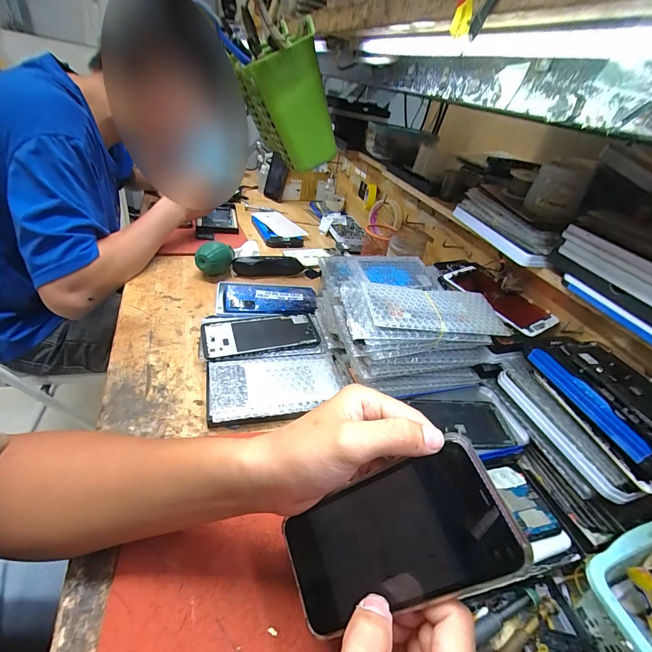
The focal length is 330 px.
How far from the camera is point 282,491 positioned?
0.686 feet

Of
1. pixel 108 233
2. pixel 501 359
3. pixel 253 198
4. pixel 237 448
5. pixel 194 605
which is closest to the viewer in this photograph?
pixel 237 448

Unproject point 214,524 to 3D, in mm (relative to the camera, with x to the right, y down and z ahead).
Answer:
(-100, 179, 299)

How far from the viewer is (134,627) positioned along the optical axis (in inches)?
9.30

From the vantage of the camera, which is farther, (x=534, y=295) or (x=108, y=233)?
(x=108, y=233)

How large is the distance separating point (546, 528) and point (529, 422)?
119 millimetres

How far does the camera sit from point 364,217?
35.07 inches

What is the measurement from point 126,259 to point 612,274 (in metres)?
0.657

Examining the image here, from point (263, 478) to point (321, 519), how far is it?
58 millimetres

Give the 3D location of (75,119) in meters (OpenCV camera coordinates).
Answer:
(-0.364, -0.300, 0.483)

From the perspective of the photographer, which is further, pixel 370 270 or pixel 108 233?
pixel 108 233

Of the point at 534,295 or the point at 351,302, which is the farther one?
the point at 534,295

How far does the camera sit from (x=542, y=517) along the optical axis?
12.50 inches

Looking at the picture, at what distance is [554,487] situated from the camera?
0.381 m

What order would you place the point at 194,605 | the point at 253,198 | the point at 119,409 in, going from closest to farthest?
the point at 194,605 → the point at 119,409 → the point at 253,198

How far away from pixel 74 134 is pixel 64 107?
1.48 inches

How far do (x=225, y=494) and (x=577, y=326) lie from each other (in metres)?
0.443

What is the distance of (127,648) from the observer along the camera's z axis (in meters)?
0.228

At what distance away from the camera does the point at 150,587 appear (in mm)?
254

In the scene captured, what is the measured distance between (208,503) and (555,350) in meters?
0.392

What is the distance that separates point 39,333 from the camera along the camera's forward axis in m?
0.627

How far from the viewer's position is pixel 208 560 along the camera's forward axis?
10.83 inches

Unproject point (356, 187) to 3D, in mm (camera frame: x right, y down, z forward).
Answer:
(85, -379, 912)
